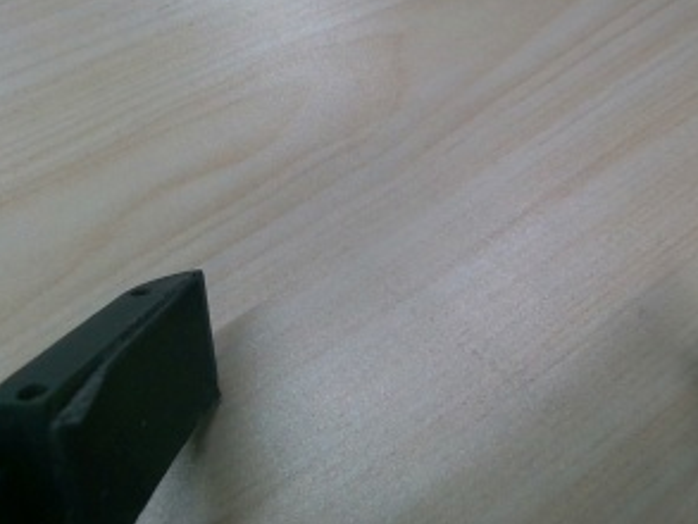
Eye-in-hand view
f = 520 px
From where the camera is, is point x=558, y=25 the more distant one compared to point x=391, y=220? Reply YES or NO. YES
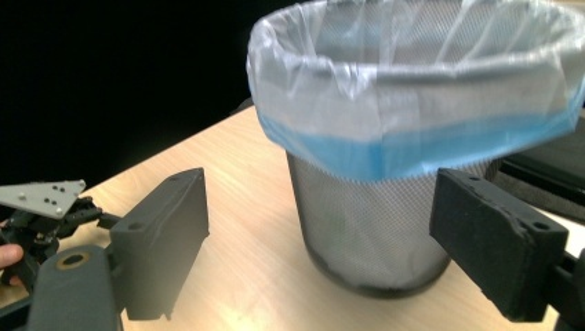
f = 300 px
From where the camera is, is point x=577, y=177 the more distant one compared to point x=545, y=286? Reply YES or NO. YES
